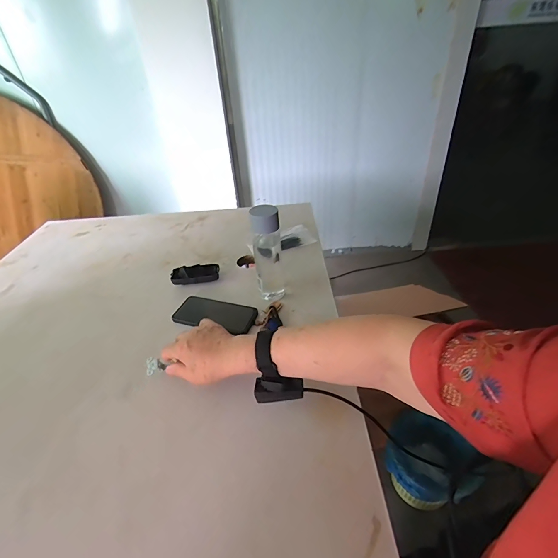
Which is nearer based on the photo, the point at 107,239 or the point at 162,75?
the point at 107,239

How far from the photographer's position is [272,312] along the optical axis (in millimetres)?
682

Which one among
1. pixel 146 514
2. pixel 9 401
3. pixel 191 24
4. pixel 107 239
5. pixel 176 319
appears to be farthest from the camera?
pixel 191 24

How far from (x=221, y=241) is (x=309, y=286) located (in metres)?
0.34

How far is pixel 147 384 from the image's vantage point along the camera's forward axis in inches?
21.89

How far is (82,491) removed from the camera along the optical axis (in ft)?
1.39

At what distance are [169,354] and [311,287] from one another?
1.120ft

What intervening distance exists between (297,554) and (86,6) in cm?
209.4

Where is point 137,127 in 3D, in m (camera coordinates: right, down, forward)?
(-0.767, -0.823, 1.789)

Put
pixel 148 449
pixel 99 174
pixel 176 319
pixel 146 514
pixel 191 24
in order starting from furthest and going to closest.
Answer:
pixel 99 174
pixel 191 24
pixel 176 319
pixel 148 449
pixel 146 514

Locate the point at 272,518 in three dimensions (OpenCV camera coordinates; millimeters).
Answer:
(-7, 277, 382)

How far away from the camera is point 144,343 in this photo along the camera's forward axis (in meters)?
0.64

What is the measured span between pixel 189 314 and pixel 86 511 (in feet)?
1.20

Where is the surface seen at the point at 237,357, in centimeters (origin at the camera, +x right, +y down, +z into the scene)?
(-5.8, 11.1, 46.4)

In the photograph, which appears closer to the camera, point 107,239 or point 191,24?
point 107,239

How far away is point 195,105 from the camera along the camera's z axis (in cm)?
166.2

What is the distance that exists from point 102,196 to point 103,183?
0.07 m

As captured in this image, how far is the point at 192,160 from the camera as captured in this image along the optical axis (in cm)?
185.4

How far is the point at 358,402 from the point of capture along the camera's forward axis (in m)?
0.50

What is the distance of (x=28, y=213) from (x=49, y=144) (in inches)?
17.67

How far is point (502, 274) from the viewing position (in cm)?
140.0

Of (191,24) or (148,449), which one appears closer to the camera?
(148,449)

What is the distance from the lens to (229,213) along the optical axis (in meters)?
1.11
